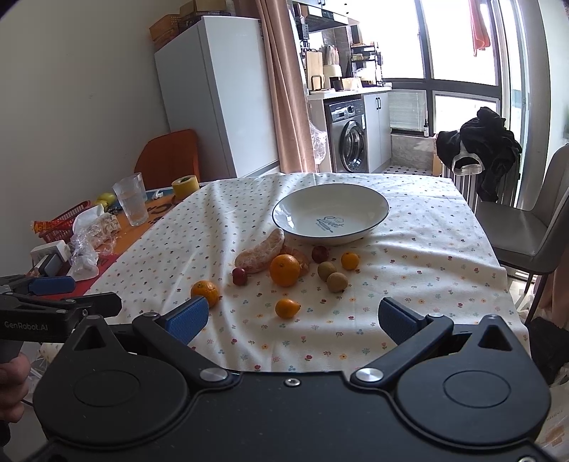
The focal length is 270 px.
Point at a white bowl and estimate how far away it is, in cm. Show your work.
Position in the image: (333, 214)
Opposite edges: (272, 216), (388, 212)
Size in the image = √((388 - 272)² + (216 - 212)²) = 116 px
True size ≈ 20.4 cm
Distance from the camera = focal length · true size / size in the image = 270 · 20.4 / 116 = 47.5 cm
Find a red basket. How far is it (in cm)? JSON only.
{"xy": [66, 231], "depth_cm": 58.3}
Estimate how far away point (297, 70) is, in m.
1.32
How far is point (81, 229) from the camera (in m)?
0.53
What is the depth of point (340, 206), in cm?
52.6
